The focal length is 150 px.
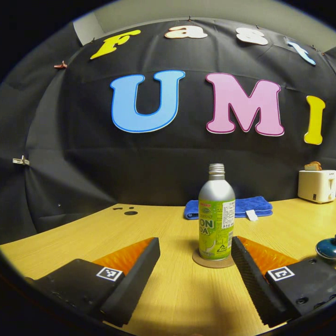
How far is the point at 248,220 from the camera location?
37.6cm

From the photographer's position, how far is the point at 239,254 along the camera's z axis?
9.7cm

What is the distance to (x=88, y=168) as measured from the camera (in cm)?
56.1

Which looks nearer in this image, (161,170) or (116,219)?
(116,219)

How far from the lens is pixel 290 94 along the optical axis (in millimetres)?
412

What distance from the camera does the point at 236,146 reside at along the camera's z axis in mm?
491

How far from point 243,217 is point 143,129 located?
474 millimetres

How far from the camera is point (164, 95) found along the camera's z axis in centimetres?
47.8

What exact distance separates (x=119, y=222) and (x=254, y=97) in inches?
26.80

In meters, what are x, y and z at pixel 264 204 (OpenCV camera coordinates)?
(0.332, 0.149, 0.425)

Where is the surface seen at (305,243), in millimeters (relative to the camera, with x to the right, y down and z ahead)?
(272, 182, 166)

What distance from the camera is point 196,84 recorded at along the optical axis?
1.519 feet

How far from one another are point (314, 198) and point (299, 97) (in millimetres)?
528

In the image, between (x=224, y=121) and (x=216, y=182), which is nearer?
(x=216, y=182)

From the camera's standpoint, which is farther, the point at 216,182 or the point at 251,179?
the point at 251,179

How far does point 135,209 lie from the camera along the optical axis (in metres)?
0.564

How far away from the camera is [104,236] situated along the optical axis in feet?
1.053

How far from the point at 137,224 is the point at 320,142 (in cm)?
90.1

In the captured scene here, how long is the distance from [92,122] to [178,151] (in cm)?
37.2

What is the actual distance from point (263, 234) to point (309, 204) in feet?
1.211

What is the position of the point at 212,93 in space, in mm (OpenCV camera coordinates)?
(147, -308, 461)
